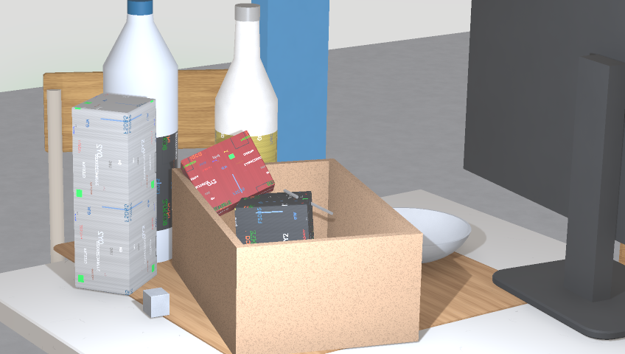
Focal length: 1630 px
Question: Quick one: depth of the point at (368, 338), in m? No need to be exact.
Answer: About 1.7 metres

Question: does the camera sit more than 1 metre from the box located at (228, 172)
Answer: Yes

Question: The block located at (155, 302) from the box located at (228, 172), distance, in m? No need to be exact.
Answer: About 0.2 metres

Question: Check: the point at (360, 88) nearer than 4 metres to camera?
Answer: No

Question: Using depth, how far is the point at (509, 233) from the point at (338, 228), in m? No need to be exact.
Answer: About 0.3 metres

Question: distance camera the block located at (155, 302)
(in m) No need to be exact.
Answer: About 1.8 metres

Question: Give the 3D distance separating the point at (262, 116) and the point at (105, 207). (in m) No need to be exact.
Answer: About 0.2 metres

